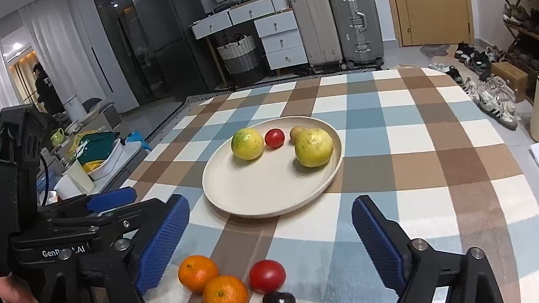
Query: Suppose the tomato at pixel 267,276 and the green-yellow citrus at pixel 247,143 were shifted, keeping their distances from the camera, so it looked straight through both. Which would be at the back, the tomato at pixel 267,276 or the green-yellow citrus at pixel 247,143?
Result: the green-yellow citrus
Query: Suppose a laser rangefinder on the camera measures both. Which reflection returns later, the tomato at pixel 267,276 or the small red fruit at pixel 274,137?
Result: the small red fruit
